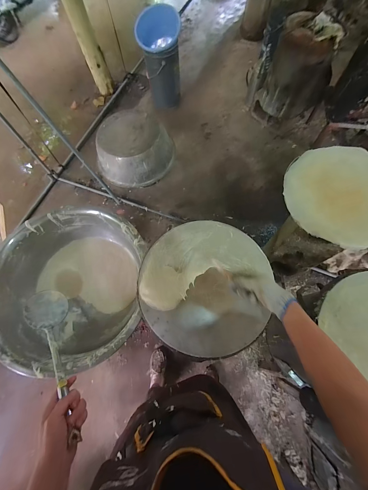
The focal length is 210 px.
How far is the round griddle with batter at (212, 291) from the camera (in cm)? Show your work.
Edges: (205, 220), (205, 359)
Real size ≈ 41.0 cm
Size in the image = 359 − 220 = 139 px
Depth = focal length × real size ÷ size in the image = 210 × 41.0 ÷ 139 = 61.9 cm
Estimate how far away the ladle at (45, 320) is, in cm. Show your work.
Edges: (55, 290), (69, 445)
Real size ≈ 35.2 cm
Size in the image = √((69 − 55)² + (445 − 290)²) = 156 px
Depth = focal length × real size ÷ size in the image = 210 × 35.2 ÷ 156 = 47.4 cm
